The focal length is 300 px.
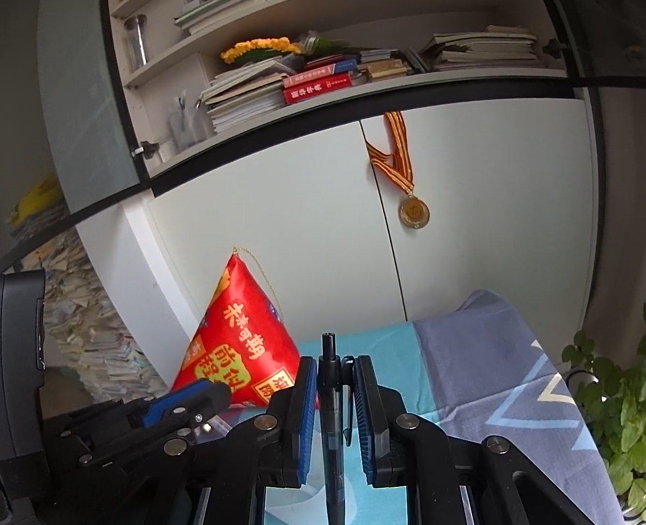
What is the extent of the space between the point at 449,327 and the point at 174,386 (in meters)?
0.385

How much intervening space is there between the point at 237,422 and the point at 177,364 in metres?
0.536

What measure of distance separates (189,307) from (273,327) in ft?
1.620

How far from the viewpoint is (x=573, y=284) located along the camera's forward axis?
22.53 inches

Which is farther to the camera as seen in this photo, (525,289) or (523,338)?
(525,289)

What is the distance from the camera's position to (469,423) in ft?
0.813

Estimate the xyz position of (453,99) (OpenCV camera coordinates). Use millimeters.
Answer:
(246, -321, 473)

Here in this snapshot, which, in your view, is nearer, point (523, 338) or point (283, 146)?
point (523, 338)

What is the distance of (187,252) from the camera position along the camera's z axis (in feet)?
2.209

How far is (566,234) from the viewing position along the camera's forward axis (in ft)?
1.724

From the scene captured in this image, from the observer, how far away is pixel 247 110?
1.894 ft

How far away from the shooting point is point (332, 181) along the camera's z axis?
0.564 m

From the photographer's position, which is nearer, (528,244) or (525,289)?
(528,244)

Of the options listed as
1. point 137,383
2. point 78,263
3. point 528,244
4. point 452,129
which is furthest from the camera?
point 137,383

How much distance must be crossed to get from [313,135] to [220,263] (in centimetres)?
35.7

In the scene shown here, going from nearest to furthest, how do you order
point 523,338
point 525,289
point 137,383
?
point 523,338
point 525,289
point 137,383

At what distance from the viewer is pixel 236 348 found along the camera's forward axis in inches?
12.39

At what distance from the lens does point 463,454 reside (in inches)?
2.43

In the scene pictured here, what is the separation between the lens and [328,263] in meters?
0.639

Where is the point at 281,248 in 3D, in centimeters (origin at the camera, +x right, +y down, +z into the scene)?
(-9.0, -3.1, 63.8)

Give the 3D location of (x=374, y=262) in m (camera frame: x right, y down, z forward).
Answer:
(0.108, -0.001, 0.626)

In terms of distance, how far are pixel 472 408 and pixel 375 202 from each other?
415 millimetres

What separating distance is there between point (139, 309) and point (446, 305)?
2.597 feet
